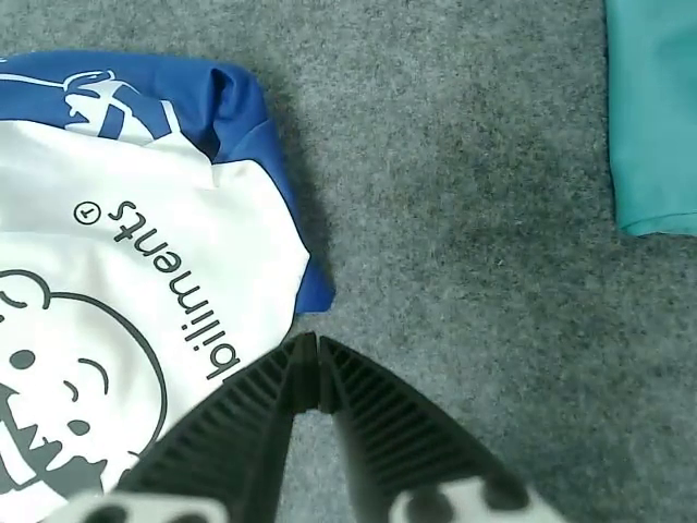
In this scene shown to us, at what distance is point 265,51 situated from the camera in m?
0.294

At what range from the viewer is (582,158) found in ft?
0.871

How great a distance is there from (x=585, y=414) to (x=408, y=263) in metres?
0.118

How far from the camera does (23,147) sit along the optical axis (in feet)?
0.734

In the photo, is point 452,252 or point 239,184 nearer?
point 239,184

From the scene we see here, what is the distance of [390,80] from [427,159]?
0.052 metres

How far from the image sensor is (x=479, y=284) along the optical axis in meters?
0.266

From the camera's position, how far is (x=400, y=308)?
0.269 m

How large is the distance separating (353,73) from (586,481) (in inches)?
9.93

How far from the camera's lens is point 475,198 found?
0.270 m

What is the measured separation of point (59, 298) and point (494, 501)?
206mm

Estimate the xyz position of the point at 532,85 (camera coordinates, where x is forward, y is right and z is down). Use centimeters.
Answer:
(27.3, 10.3, -9.8)

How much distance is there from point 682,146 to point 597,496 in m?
0.175

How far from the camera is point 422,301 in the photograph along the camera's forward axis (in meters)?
0.268

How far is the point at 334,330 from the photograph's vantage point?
27.2 cm

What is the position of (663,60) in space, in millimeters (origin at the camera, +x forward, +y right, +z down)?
(240, 155, -99)

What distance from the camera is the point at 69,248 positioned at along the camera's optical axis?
224 mm

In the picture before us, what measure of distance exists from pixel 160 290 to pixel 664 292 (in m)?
0.254

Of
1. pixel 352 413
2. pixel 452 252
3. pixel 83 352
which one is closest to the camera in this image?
pixel 352 413

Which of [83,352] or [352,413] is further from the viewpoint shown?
[83,352]

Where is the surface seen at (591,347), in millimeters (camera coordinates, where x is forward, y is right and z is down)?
(255, 127, 44)

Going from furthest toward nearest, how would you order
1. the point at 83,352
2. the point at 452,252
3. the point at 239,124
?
the point at 452,252
the point at 239,124
the point at 83,352

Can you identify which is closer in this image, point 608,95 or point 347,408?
point 347,408
